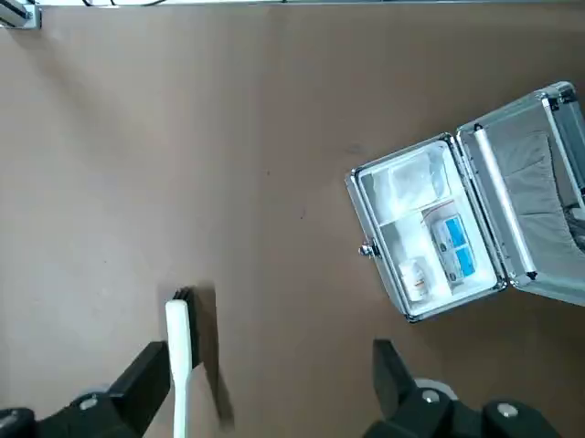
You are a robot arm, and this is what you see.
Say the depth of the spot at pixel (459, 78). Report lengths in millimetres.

622mm

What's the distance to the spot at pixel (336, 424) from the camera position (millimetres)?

664mm

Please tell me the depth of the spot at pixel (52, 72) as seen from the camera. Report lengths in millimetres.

650mm

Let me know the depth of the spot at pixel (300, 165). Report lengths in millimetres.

641mm

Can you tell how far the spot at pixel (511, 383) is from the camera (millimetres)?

647mm

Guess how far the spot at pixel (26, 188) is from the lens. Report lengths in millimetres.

663mm

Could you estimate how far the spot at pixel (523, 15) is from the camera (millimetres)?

612mm

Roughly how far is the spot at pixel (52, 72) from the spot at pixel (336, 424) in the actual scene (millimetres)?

847mm

